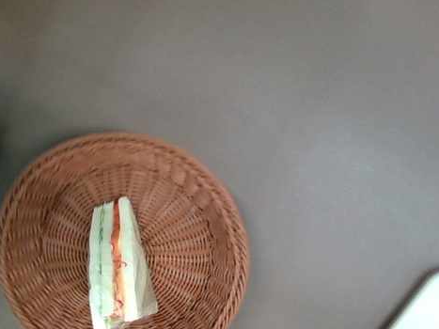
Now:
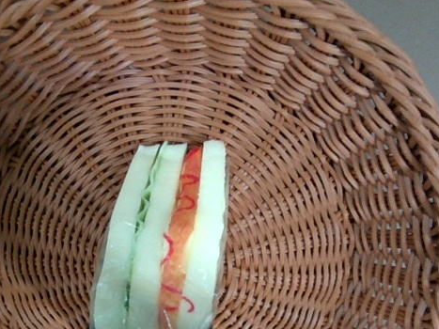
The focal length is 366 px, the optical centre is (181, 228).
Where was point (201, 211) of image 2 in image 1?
[122, 228]
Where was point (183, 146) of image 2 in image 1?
[112, 202]
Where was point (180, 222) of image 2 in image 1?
[115, 235]
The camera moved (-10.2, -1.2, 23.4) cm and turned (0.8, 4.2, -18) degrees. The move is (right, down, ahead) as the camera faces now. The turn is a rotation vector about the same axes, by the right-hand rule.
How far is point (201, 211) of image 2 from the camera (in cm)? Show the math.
Same point in image 1: (122, 228)
Lens distortion: small
Corrected for the turn = (122, 228) rotated by (-0.8, -4.2, 18) degrees = (97, 210)
Disparity in x = 97 − 201 = -104 px
Pixels from centre = 97 − 181 = -84 px
Depth = (focal length × move right − pixels from centre × move ahead) ÷ disparity = (366 × (-10.2) − (-84) × 23.4) ÷ (-104) = (-3733.2 − (-1965.6)) ÷ (-104) = -1767.6 ÷ (-104) = 17.0 cm
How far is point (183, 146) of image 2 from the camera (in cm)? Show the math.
Same point in image 1: (112, 202)
Lens distortion: small
Corrected for the turn = (112, 202) rotated by (-0.8, -4.2, 18) degrees = (95, 182)
Disparity in x = 95 − 183 = -88 px
Pixels from centre = 95 − 181 = -86 px
Depth = (focal length × move right − pixels from centre × move ahead) ÷ disparity = (366 × (-10.2) − (-86) × 23.4) ÷ (-88) = (-3733.2 − (-2012.4)) ÷ (-88) = -1720.8 ÷ (-88) = 19.6 cm
